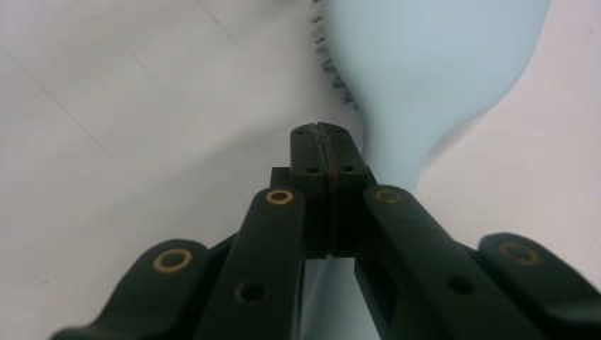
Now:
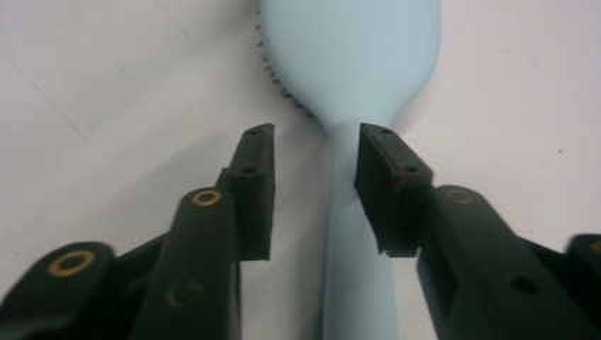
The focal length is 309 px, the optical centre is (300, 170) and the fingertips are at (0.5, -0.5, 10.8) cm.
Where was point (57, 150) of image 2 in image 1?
[76, 165]
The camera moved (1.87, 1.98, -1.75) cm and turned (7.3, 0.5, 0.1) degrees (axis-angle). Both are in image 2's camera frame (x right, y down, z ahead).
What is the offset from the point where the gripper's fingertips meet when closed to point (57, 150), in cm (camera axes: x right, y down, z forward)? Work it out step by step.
In image 1: (76, 165)
Lens distortion: small
Without the rotation = (76, 165) rotated by (-7.3, -0.5, -0.1) degrees = (70, 205)
Disparity in y = 205 − 150 = 55 px
Pixels from centre = 205 − 170 = 35 px
Depth = (focal length × move down − pixels from centre × move ahead) ÷ disparity = (309 × 1.98 − 35 × (-1.75)) ÷ 55 = (611.82 − (-61.25)) ÷ 55 = 673.07 ÷ 55 = 12.2 cm
Right of the camera = (x − centre x) × depth ÷ focal length = (57 − 300) × 12.2 ÷ 309 = -9.6 cm
Down from the camera = (y − centre y) × depth ÷ focal length = (150 − 170) × 12.2 ÷ 309 = -0.8 cm
Offset = (right, down, depth) − fingertips = (-9.6, -0.8, 12.2) − (0.5, -0.5, 10.8) = (-10.1, -0.3, 1.4) cm
If I closed now, would that point be between the fingertips? no
